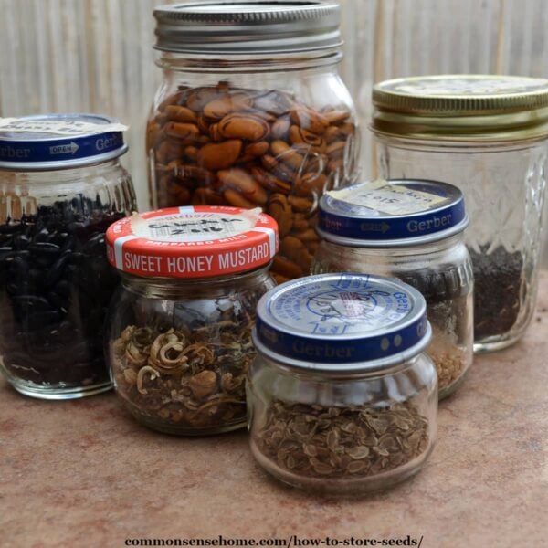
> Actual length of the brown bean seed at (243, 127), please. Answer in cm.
1.7
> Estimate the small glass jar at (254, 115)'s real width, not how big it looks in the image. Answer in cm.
7.3
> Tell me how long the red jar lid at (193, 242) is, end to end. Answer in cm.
5.5
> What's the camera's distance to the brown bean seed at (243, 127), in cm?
49.2
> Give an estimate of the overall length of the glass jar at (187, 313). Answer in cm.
7.5
